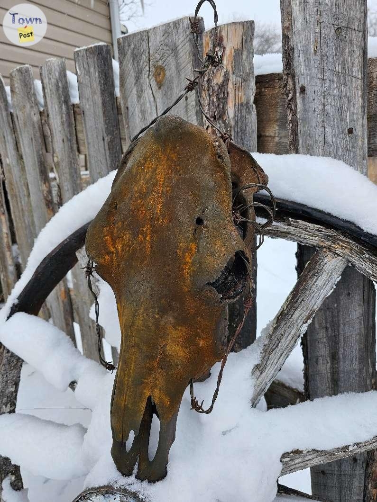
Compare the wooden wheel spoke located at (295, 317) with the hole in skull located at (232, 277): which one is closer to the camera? The hole in skull.
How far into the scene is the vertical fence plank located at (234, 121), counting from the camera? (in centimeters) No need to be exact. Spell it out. Eighty-three centimetres.
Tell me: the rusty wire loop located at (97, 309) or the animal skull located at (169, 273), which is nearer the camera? The animal skull.
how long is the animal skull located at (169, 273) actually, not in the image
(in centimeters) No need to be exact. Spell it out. Forty-five centimetres.
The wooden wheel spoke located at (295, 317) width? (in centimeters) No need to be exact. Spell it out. Five centimetres.
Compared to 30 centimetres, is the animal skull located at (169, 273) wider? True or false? False.
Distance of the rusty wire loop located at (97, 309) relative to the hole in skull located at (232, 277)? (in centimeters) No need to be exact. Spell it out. Twenty-six centimetres.
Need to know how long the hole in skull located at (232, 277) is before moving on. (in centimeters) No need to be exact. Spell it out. Six centimetres.
